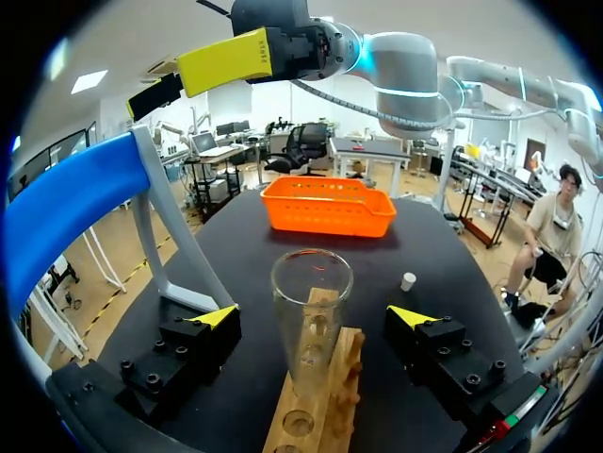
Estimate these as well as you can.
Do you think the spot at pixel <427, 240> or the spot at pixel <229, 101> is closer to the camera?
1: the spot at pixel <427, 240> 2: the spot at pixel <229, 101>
1
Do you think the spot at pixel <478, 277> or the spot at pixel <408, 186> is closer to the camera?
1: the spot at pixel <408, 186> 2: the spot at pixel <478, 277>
2
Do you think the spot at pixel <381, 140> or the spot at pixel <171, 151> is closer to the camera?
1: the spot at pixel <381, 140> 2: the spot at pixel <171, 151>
2
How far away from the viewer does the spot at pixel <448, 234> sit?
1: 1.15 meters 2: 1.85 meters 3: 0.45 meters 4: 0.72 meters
3
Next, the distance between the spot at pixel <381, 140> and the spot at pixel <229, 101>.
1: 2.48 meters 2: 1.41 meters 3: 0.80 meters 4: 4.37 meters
4
